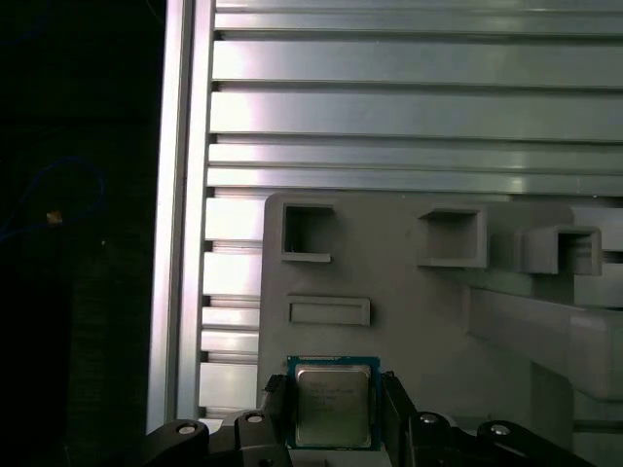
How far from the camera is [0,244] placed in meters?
1.146

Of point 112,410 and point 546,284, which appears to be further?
point 112,410

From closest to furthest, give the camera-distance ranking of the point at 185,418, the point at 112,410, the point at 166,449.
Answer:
the point at 166,449
the point at 185,418
the point at 112,410

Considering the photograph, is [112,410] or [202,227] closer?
[202,227]

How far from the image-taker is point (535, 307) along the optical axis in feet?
0.573

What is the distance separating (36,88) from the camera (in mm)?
1178

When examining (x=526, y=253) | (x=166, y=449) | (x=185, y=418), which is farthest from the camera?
(x=185, y=418)

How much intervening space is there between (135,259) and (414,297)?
105.8 centimetres

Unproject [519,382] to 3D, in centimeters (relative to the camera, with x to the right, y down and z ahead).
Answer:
(14.3, 10.0, 26.3)

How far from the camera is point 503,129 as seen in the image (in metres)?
0.279

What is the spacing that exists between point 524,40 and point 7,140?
1410 mm

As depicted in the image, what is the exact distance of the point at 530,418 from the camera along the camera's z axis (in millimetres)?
262

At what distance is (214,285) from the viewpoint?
0.280 metres

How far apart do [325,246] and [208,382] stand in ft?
0.423

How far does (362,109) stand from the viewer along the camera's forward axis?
0.929ft

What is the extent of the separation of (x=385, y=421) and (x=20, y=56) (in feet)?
5.044

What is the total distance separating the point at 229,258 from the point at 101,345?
1.059 m

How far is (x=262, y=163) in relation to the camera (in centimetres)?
28.4

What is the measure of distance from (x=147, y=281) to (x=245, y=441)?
3.761 ft

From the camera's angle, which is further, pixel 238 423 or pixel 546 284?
pixel 546 284

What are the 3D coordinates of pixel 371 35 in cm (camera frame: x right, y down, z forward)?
(4.5, -15.2, 28.7)

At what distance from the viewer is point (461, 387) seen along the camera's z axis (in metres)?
0.263

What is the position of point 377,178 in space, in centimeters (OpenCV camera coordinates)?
(4.8, -4.3, 28.0)
